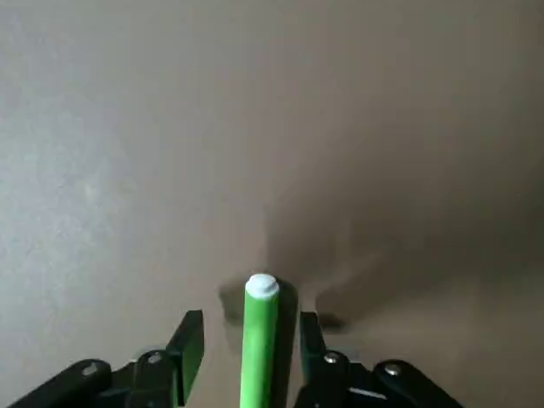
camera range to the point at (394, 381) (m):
0.09
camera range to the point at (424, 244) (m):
0.14
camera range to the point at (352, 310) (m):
0.16
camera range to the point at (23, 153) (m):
0.15
